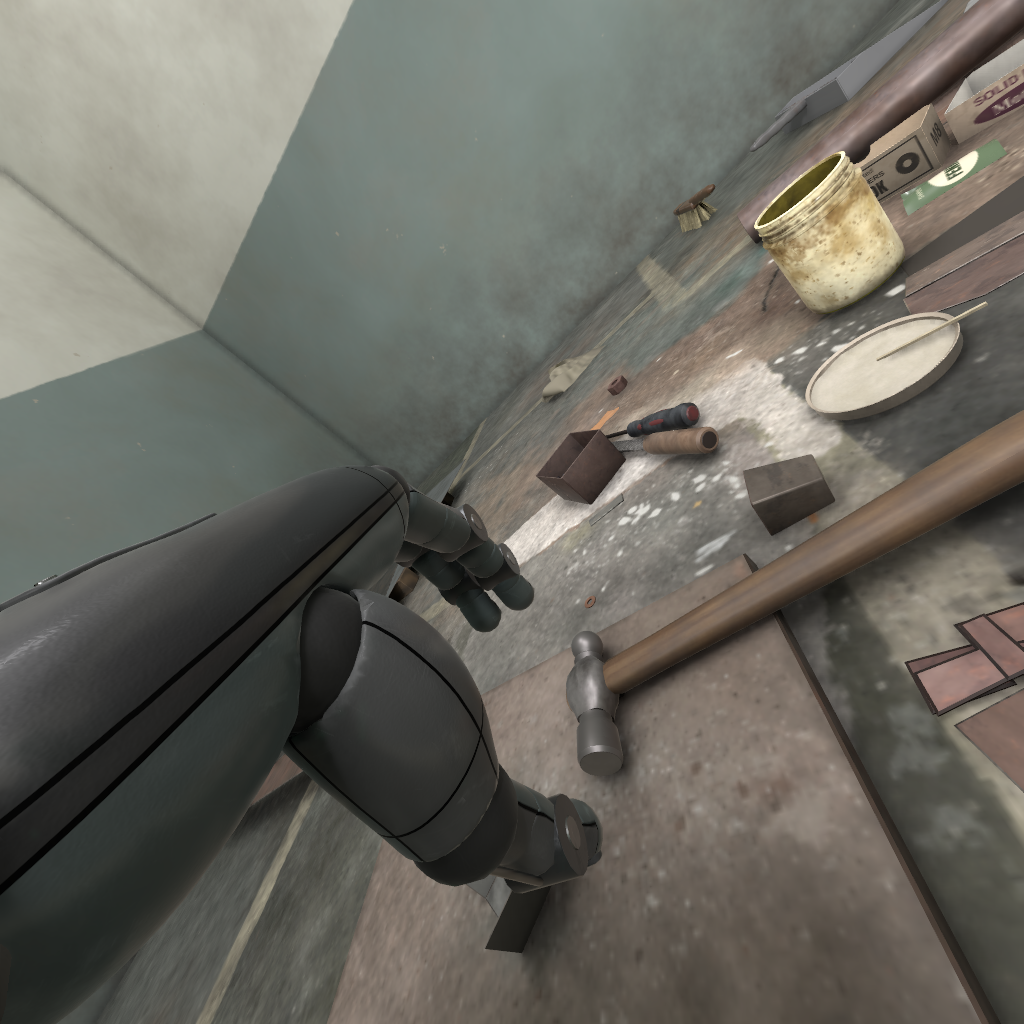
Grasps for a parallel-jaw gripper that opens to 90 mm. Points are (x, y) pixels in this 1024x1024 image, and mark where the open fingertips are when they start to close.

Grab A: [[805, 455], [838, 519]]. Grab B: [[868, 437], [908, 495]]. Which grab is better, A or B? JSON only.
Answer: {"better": "A", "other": "misses"}

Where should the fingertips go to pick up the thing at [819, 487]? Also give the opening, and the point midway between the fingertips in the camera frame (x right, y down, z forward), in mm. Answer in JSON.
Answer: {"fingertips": [[751, 524], [845, 466]], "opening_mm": 72, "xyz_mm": [209, -11, 338]}

